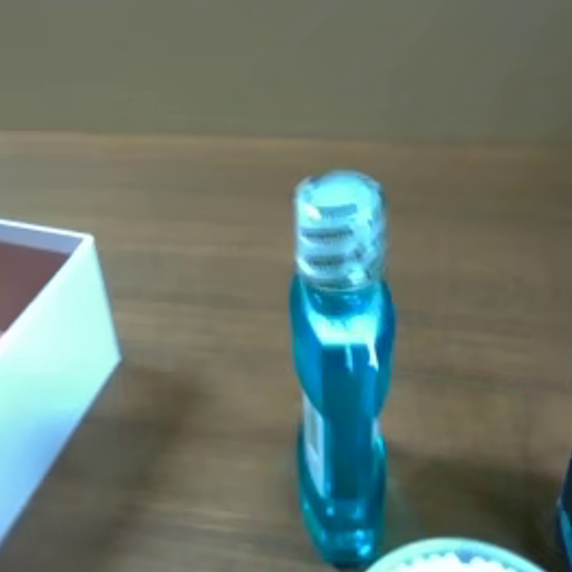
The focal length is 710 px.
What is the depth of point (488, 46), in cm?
57.3
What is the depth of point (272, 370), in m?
0.41
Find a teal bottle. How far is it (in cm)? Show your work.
Pixel: (342, 296)
Endpoints: (296, 369), (390, 369)
Span in pixels = 390 − 296 = 94 px
Real span ≈ 3.4 cm
Distance = focal length × real span / span in pixels = 710 × 3.4 / 94 = 25.7 cm
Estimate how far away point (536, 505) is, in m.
0.33
